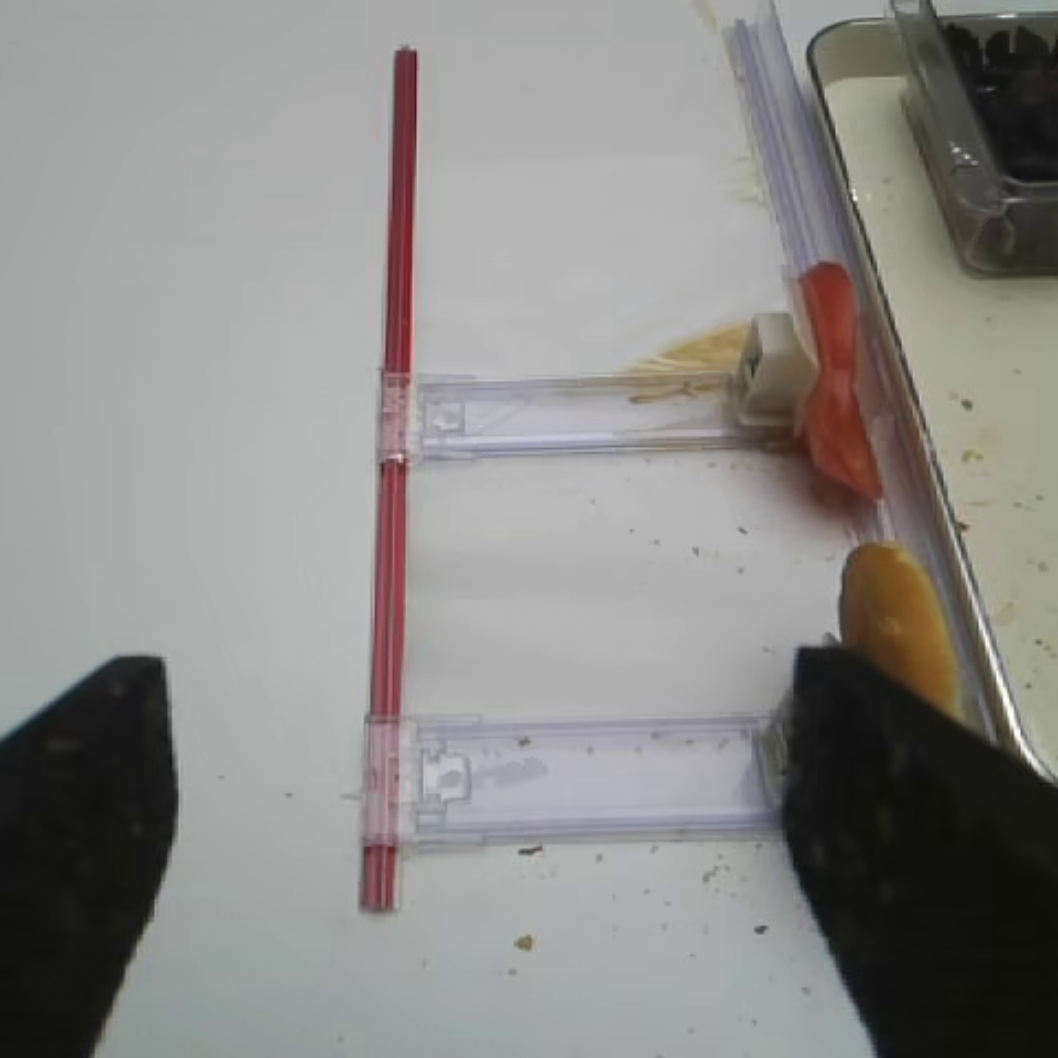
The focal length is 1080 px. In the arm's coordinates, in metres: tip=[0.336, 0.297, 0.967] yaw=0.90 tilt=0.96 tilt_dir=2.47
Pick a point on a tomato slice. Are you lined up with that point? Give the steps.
Tomato slice: at (840, 408)
Going straight down, the gripper lands at: (468, 1011)
Offset right in the picture ≈ 0.120 m
Offset up in the picture ≈ 0.168 m
Picture right, in the arm's axes = (cos(yaw), sin(yaw)) = (cos(0.90), sin(0.90)) = (0.622, 0.783)
Picture up, in the arm's axes = (-sin(yaw), cos(yaw)) = (-0.783, 0.622)
Move = offset right × picture right + offset up × picture up = 0.120 × (0.622, 0.783) + 0.168 × (-0.783, 0.622) = (-0.057, 0.198) m
Goal = tip + move = (0.336, 0.297) + (-0.057, 0.198) = (0.279, 0.495) m
Distance to move = √((-0.057)² + 0.198²) = 0.206 m
Lined up (within 0.02 m)? 0.206 ≥ 0.02, so no
